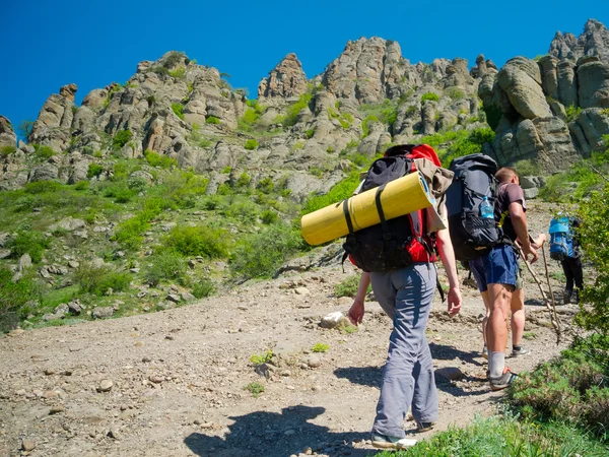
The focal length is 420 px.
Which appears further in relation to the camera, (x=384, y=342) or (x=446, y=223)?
(x=384, y=342)

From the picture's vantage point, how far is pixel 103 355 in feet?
16.8

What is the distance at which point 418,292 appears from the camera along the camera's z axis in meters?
2.62

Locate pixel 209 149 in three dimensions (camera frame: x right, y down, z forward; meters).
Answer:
(-12.65, -10.48, 55.62)

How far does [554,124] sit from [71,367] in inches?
1156

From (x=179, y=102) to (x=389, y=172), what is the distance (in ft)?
244

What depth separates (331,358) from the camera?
15.6 ft

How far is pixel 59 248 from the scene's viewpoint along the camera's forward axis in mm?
24156

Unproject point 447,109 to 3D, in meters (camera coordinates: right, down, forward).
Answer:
(20.83, -17.42, 60.97)

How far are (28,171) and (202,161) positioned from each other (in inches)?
735

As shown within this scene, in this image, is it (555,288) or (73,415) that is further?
(555,288)

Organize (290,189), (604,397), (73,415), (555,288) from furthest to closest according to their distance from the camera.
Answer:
(290,189) → (555,288) → (73,415) → (604,397)

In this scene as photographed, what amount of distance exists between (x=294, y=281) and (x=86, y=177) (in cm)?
4000

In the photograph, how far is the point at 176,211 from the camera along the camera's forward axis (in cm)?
3194

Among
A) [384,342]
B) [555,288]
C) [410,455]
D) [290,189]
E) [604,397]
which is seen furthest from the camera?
[290,189]

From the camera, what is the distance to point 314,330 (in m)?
5.66

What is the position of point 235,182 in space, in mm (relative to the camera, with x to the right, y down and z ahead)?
(-6570, -4429, 40031)

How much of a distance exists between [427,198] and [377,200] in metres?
0.30

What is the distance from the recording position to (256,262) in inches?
680

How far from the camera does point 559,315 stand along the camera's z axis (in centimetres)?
618

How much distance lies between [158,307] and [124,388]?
1192 cm

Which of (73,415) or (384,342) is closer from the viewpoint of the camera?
(73,415)

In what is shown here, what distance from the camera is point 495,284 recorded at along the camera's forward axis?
3.67 m
